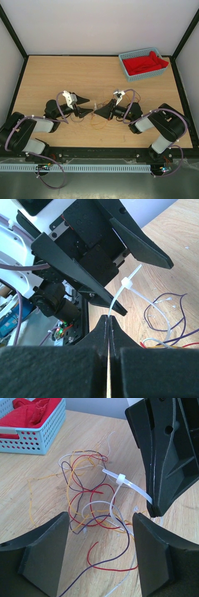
Point [43, 331] from point [176, 291], distance in mm? 480
Taking depth into account, what's the distance between point [139, 284] and point [168, 303] in mm? 113
By how much does the camera's distance to point [43, 331] exceed its distance to point [139, 284] in mm? 202
Could you estimate how far point [48, 206] is from the camera in mm? 172
Along the viewing direction, how far away is point [176, 291] in mm? 313
For this image, determine the depth of point [30, 364]. (in mm) 33
How far is point [161, 240] from me, looking through this camera in mm? 465
